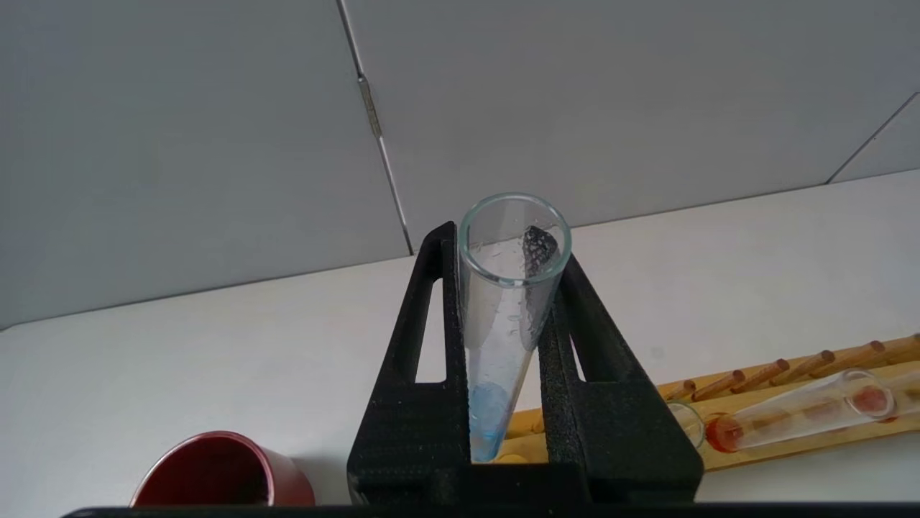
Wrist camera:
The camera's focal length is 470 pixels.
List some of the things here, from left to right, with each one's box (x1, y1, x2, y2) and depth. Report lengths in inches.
red cup: [131, 431, 315, 507]; 12.0 in
wooden test tube rack: [495, 334, 920, 471]; 11.0 in

